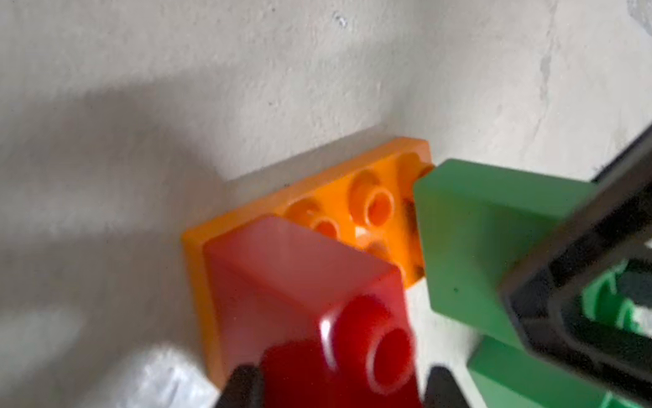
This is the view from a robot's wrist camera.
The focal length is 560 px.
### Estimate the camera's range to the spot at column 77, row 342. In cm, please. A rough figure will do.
10 centimeters

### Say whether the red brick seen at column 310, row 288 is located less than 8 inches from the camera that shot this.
yes

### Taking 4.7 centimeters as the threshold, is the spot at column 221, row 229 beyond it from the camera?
yes

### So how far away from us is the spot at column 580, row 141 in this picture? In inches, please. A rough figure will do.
8 inches

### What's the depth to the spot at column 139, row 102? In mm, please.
100 millimeters

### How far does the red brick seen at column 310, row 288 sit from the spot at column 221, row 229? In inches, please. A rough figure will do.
1 inch

